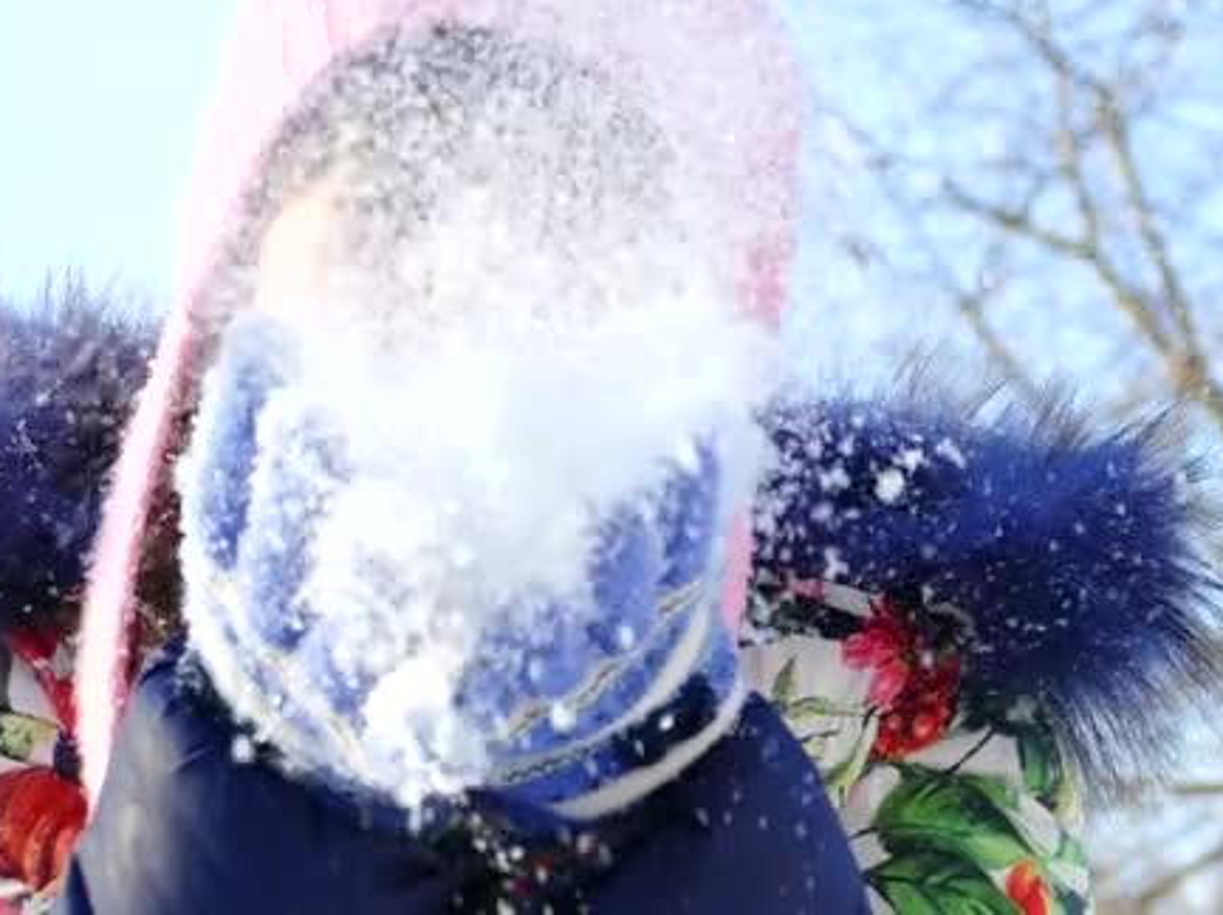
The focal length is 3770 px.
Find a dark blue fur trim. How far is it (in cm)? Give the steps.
Pixel: (1015, 554)
Edge pixels: (772, 425), (1218, 667)
Apparent span = √((1218 - 772)² + (667 - 425)²) = 507 px
Actual span ≈ 18.2 cm
Distance from the camera = focal length × actual span / apparent span = 3770 × 18.2 / 507 = 135.3 cm
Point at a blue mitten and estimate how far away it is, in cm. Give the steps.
Pixel: (518, 665)
Edge pixels: (185, 529), (727, 727)
Apparent span = √((727 - 185)² + (727 - 529)²) = 577 px
Actual span ≈ 15.9 cm
Distance from the camera = focal length × actual span / apparent span = 3770 × 15.9 / 577 = 103.9 cm
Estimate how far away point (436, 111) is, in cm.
116.9
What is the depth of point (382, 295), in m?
1.10
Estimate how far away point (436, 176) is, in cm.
112.8
